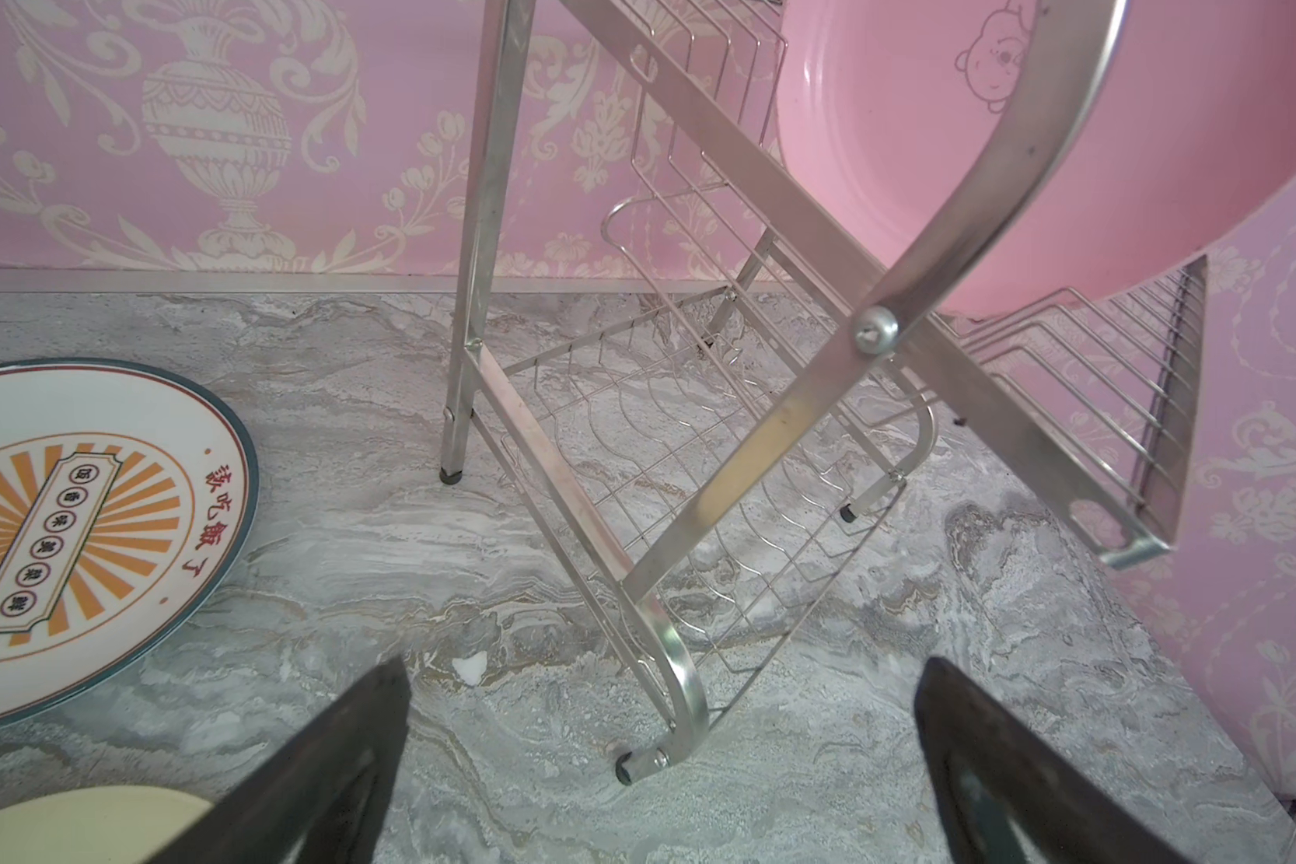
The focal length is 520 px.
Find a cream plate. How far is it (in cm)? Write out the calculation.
Location: (89, 470)
Edge pixels: (89, 360), (89, 686)
Apparent size = 686 - 360 = 326 px
Actual size ≈ 19.1 cm
Distance from the camera = focal length × actual size / apparent size = 520 × 19.1 / 326 = 30.5 cm
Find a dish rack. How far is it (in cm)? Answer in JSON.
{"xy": [711, 441], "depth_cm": 52.9}
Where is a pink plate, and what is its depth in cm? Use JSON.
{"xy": [1261, 22], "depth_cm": 16.4}
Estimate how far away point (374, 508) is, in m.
0.369
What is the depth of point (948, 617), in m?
0.512
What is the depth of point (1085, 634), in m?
0.572
